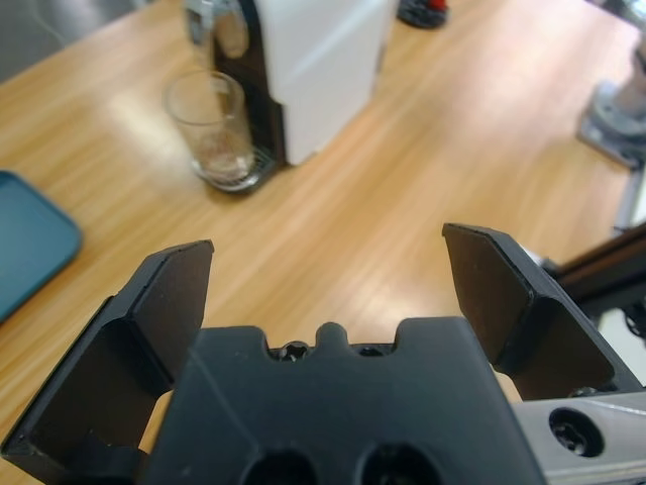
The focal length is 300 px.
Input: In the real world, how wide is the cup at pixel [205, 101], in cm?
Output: 6.4 cm
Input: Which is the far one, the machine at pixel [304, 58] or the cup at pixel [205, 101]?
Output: the cup
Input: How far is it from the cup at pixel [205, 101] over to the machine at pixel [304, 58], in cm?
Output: 11.9 cm
